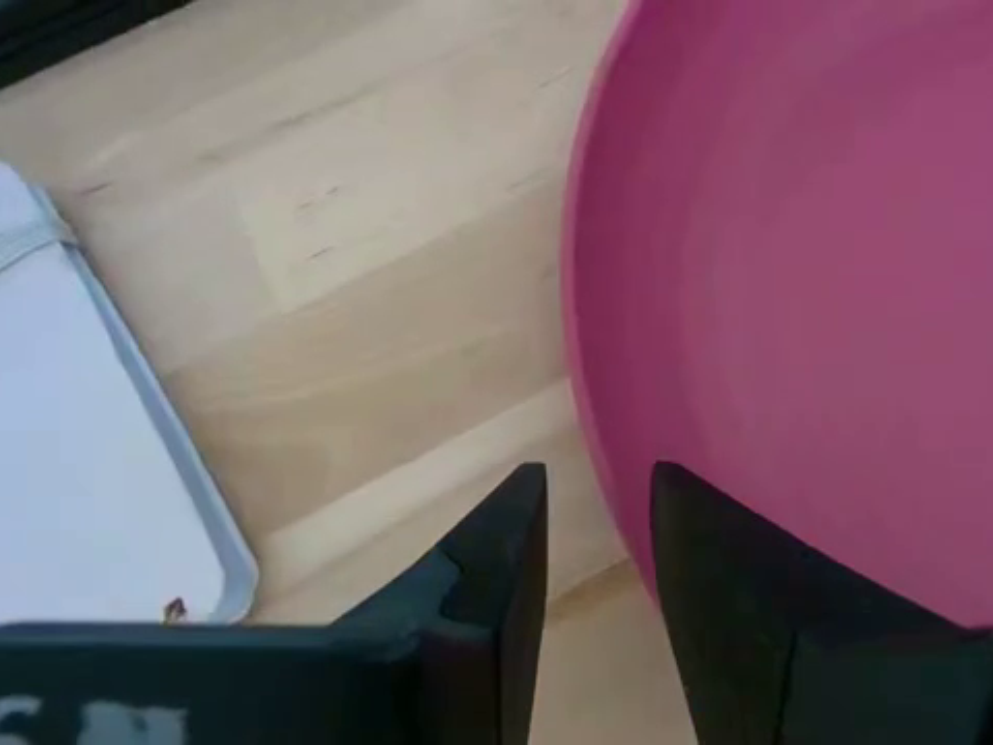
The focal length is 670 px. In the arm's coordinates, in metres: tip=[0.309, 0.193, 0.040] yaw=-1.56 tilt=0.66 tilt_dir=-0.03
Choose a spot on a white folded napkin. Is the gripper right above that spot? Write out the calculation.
White folded napkin: pixel (5, 414)
Spot straight below the gripper: (562, 530)
Gap right in the picture ≈ -0.145 m
Gap up in the picture ≈ 0.028 m
Picture right, in the arm's axes = (cos(yaw), sin(yaw)) = (cos(-1.56), sin(-1.56)) = (0.011, -1.000)
Picture up, in the arm's axes = (-sin(yaw), cos(yaw)) = (1.000, 0.011)
Move = gap right × picture right + gap up × picture up = -0.145 × (0.011, -1.000) + 0.028 × (1.000, 0.011) = (0.026, 0.145) m
Target = tip + move = (0.309, 0.193) + (0.026, 0.145) = (0.335, 0.338) m
Distance to move = √(0.026² + 0.145²) = 0.147 m
Lined up (within 0.02 m)? 0.147 ≥ 0.02, so no
